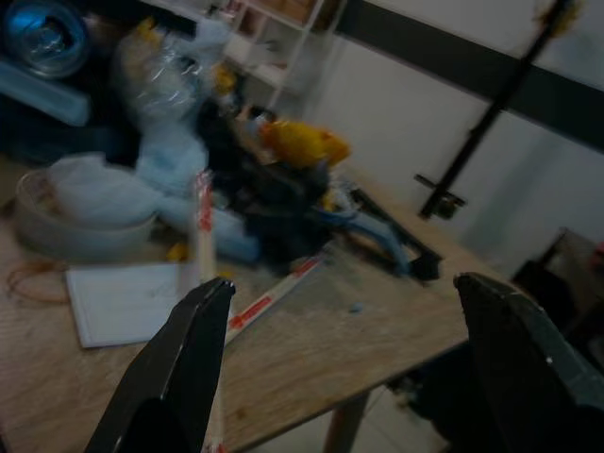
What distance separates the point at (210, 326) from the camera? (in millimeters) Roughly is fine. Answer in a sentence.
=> The estimated depth of the point at (210, 326) from the camera is 87 millimeters.
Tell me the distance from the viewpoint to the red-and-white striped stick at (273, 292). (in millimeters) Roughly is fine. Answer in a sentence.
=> In this image, the depth of the red-and-white striped stick at (273, 292) is roughly 321 millimeters.
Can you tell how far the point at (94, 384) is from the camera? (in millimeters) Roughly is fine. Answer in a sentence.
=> The estimated depth of the point at (94, 384) from the camera is 201 millimeters.
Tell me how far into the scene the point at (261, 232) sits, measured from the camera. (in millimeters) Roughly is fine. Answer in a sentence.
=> Relative to the camera, the point at (261, 232) sits at a depth of 340 millimeters.
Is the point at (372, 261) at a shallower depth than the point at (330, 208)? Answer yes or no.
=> no
